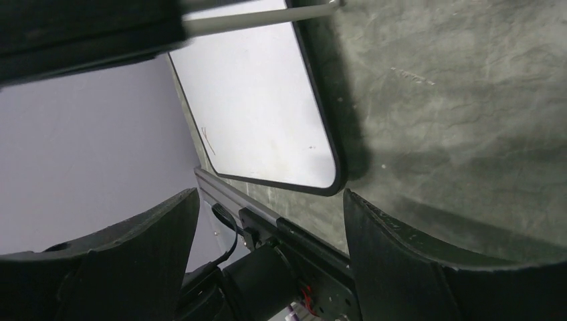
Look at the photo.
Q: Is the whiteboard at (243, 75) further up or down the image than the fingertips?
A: up
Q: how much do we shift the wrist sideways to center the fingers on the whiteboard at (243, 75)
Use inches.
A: left 1.1 inches
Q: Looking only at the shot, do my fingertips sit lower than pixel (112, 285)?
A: no
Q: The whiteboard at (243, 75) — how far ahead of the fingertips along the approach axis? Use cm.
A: roughly 12.8 centimeters
